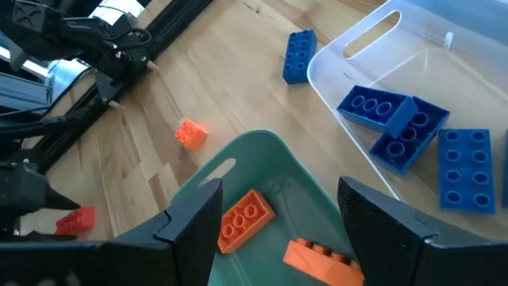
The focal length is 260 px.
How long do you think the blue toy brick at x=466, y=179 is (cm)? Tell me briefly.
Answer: Around 6 cm long.
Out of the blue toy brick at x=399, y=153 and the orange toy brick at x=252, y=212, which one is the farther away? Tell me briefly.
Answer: The orange toy brick sits farther back.
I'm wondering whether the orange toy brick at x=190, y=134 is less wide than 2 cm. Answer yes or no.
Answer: no
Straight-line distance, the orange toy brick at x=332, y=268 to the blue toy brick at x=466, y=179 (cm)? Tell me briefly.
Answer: Around 12 cm, point to point.
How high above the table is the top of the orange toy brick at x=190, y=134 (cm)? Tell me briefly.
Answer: Its top is 2 cm up.
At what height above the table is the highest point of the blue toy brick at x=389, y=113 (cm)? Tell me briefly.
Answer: Its top is 5 cm up.
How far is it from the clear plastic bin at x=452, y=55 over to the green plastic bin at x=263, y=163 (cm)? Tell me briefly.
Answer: It's about 21 cm.
